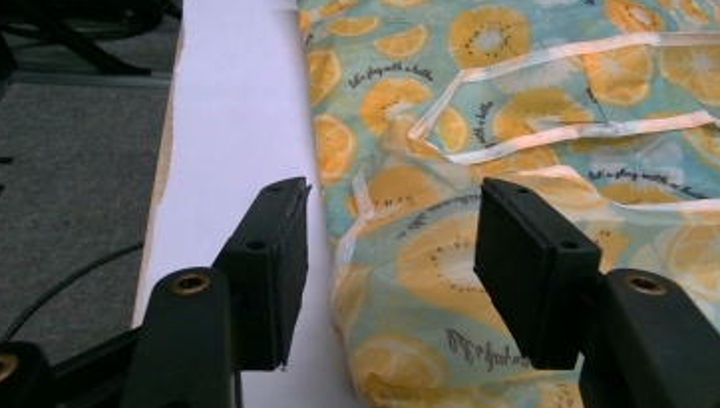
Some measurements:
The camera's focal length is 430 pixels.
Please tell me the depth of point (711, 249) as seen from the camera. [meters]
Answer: 0.166 m, roughly.
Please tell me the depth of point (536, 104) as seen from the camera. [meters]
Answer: 0.226 m, roughly.
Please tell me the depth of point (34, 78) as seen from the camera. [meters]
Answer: 1.212 m, roughly.
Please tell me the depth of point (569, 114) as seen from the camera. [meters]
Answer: 0.218 m, roughly.
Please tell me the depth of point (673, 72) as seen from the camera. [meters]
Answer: 0.228 m, roughly.
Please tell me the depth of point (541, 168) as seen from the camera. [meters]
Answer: 0.200 m, roughly.
